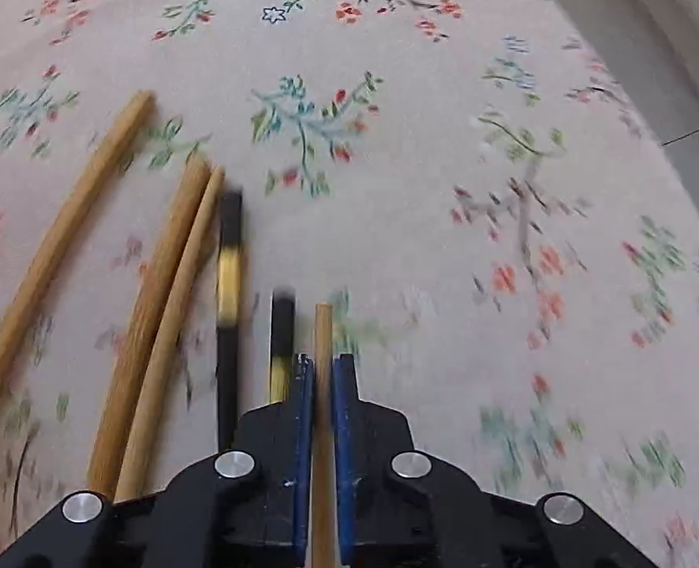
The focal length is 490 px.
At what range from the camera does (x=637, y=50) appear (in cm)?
55.0

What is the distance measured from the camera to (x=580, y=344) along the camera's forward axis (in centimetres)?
16.3

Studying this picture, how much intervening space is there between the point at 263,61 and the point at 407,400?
13.2 cm

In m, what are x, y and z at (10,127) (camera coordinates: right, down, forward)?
(-0.133, -0.060, 0.151)

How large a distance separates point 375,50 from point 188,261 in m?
0.11

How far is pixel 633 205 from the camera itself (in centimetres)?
17.8

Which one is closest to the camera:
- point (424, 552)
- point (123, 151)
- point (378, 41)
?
point (424, 552)

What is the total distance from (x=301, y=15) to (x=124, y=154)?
0.09 meters

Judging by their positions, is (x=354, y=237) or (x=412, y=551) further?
(x=354, y=237)

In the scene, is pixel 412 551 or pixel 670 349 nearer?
pixel 412 551

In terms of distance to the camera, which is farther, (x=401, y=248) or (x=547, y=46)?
(x=547, y=46)

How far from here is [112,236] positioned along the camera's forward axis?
0.15 metres

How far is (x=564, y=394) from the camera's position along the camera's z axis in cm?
15.8

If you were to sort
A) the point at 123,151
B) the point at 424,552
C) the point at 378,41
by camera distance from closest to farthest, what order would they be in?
1. the point at 424,552
2. the point at 123,151
3. the point at 378,41

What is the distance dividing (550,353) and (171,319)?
0.417 ft

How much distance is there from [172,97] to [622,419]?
20.7 centimetres

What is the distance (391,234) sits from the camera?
0.528ft

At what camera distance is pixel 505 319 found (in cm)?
16.1

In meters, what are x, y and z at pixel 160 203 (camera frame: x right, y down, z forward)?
(-0.063, -0.027, 0.152)

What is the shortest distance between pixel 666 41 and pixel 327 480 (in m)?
0.79

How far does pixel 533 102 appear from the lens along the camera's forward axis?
7.13 inches

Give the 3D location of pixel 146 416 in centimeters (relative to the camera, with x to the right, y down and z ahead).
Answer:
(-6.1, 4.1, 13.4)

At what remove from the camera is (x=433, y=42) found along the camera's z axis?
0.18 m
